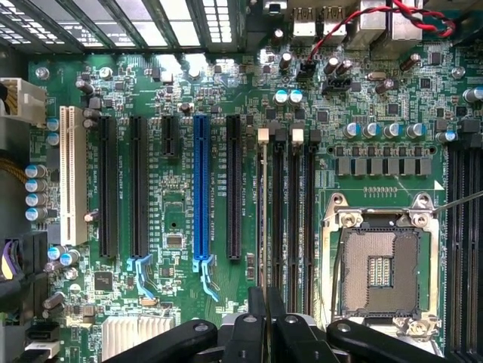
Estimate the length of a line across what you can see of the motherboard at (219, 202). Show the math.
Real size ≈ 27.2 cm
Edge pixels: (29, 207), (446, 197)
Size in the image = √((446 − 29)² + (207 − 197)²) = 417 px
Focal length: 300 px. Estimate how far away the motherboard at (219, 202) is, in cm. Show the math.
Depth = focal length × real size / size in the image = 300 × 27.2 / 417 = 19.6 cm
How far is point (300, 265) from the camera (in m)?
0.194
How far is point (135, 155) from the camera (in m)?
0.191
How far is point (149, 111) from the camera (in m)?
0.195
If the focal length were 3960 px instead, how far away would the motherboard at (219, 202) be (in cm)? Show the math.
Depth = focal length × real size / size in the image = 3960 × 27.2 / 417 = 258.3 cm
